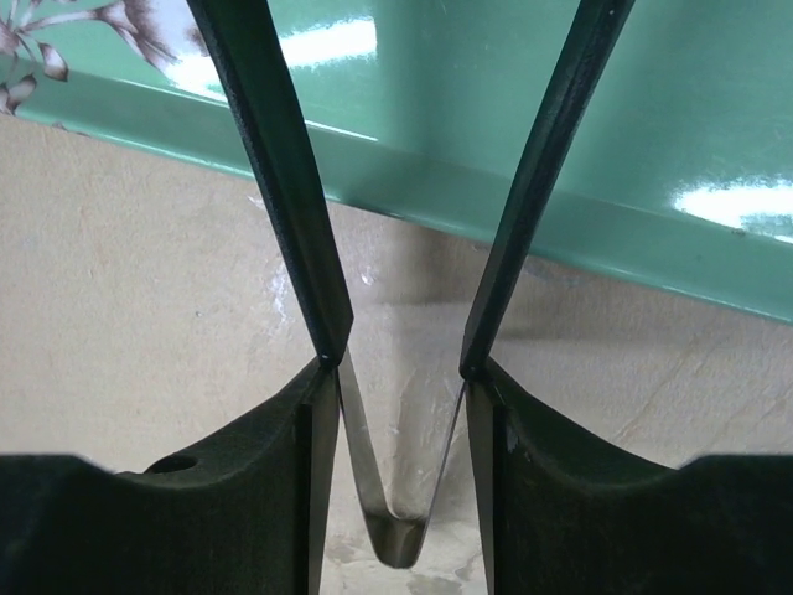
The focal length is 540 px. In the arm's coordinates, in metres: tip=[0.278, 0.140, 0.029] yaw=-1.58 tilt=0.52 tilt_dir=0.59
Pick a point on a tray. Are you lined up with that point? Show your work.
Tray: at (740, 197)
Going straight down, the gripper lands at: (421, 331)
Offset right in the picture ~ 0.075 m
Offset up in the picture ~ 0.050 m
Picture right, in the arm's axes = (cos(yaw), sin(yaw)) = (cos(-1.58), sin(-1.58)) = (-0.009, -1.000)
Picture up, in the arm's axes = (-sin(yaw), cos(yaw)) = (1.000, -0.009)
Move = offset right * picture right + offset up * picture up = 0.075 * (-0.009, -1.000) + 0.050 * (1.000, -0.009) = (0.049, -0.075) m
New position = tip + move = (0.278, 0.140) + (0.049, -0.075) = (0.327, 0.065) m
Distance to move = sqrt(0.049**2 + (-0.075)**2) = 0.090 m
Lined up (within 0.02 m)? 0.090 >= 0.02, so no
